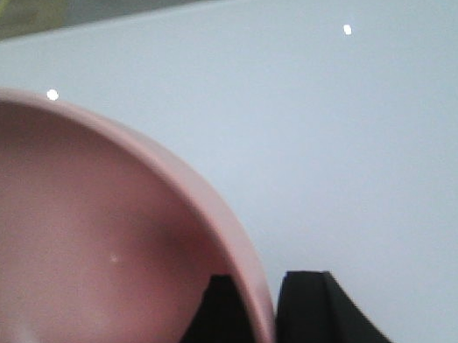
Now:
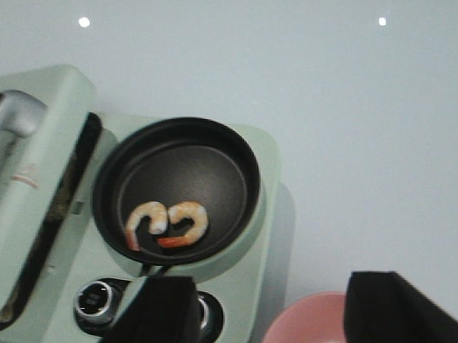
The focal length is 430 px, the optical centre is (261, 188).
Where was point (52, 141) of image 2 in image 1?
out of view
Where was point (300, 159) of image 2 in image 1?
[255, 189]
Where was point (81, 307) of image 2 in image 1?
out of view
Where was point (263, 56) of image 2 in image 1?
[185, 66]
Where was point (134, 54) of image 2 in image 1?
hidden
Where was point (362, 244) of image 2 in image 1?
[362, 293]
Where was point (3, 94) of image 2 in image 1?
out of view
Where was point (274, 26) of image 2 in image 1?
[193, 27]
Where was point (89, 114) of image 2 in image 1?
out of view
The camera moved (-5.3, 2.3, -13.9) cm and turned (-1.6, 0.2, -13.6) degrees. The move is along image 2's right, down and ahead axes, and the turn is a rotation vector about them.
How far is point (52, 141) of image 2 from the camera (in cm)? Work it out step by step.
Match in image 1: out of view, so can't triangulate
Estimated depth ≈ 39.0 cm
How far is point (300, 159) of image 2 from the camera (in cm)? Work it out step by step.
Match in image 1: (255, 189)
Lens distortion: small
With the camera's turn undone = (255, 189) rotated by (1.6, -0.2, 13.6) degrees = (255, 175)
Shift in x = 255 − 300 = -45 px
Pixels from centre = 255 − 261 = -6 px
Depth = (focal length × move right − pixels from centre × move ahead) ÷ shift = (430 × (-5.3) − (-6) × (-13.9)) ÷ (-45) = (-2279 − 83.4) ÷ (-45) = -2362.4 ÷ (-45) = 52.5 cm
